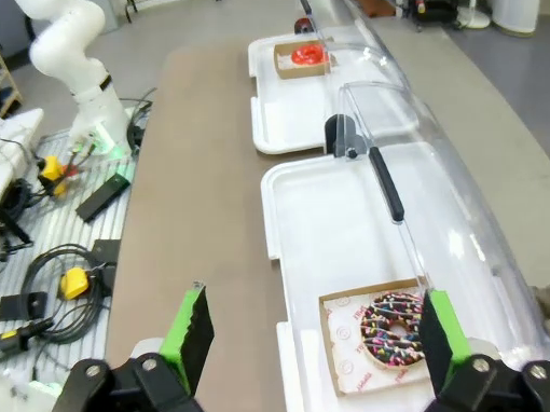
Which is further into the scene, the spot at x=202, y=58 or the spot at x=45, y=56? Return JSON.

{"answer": "spot at x=202, y=58"}

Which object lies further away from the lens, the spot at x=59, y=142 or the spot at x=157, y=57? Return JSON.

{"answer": "spot at x=157, y=57"}

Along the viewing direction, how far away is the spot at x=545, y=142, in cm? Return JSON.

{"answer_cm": 182.4}

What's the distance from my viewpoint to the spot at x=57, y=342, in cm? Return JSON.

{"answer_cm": 67.6}

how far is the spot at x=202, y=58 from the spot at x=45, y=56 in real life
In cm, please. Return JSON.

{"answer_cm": 42.4}

